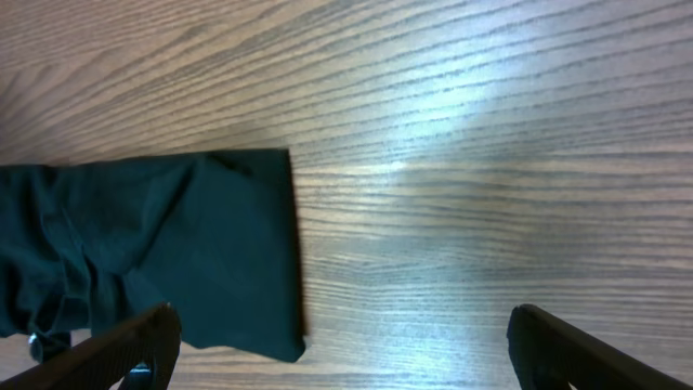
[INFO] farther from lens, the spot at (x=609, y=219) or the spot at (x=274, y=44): the spot at (x=274, y=44)
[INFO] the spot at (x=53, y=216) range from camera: 34 centimeters
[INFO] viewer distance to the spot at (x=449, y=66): 22 centimeters
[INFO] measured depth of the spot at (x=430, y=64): 22 centimeters
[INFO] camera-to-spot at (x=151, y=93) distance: 30 centimeters
